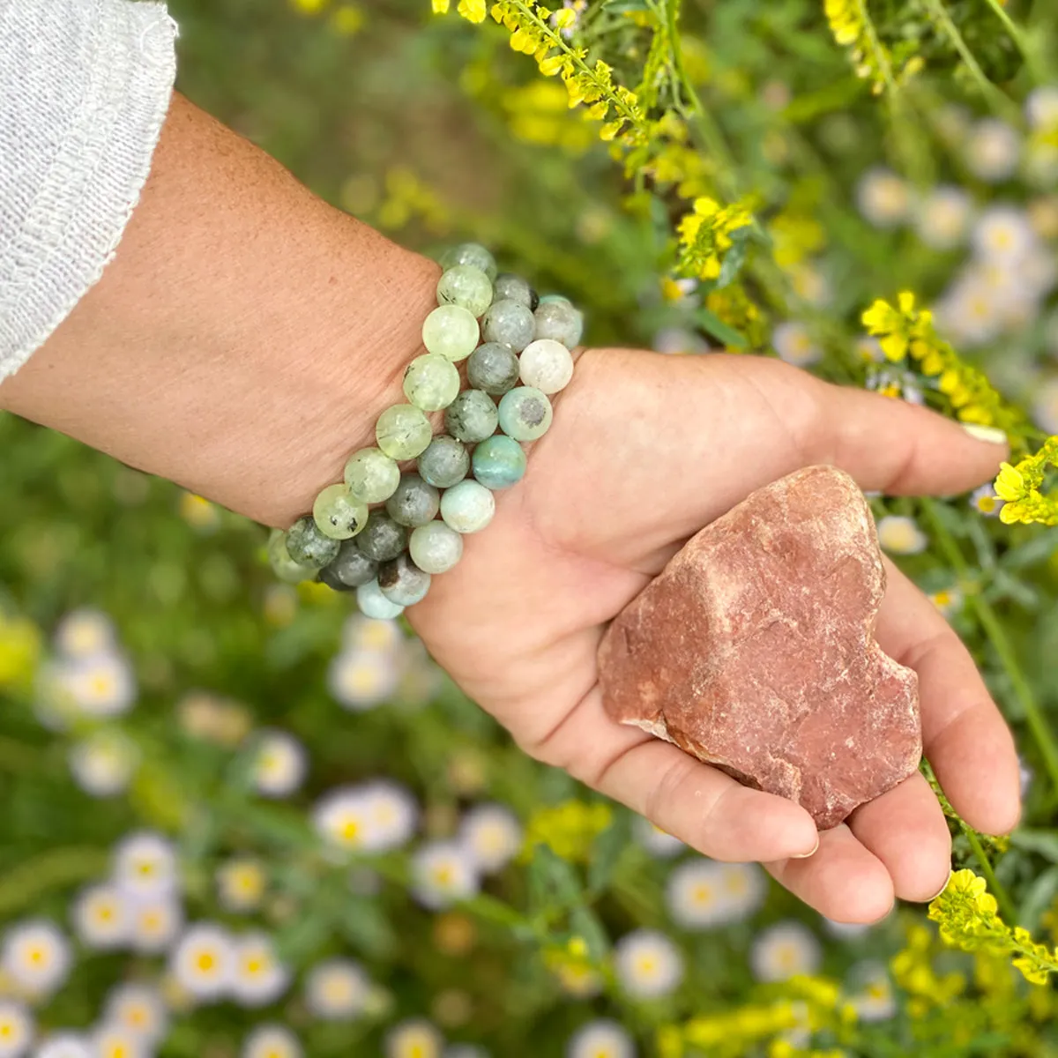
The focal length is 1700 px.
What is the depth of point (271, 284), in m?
0.335
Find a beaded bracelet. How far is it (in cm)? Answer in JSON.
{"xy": [445, 458], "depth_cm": 33.4}
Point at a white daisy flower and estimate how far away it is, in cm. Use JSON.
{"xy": [785, 952], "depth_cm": 42.0}
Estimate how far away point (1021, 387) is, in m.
0.451
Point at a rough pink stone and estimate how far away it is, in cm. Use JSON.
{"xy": [773, 651], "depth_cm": 32.5}
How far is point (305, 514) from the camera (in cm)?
35.3
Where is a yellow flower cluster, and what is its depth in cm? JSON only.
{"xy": [937, 361], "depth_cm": 34.2}
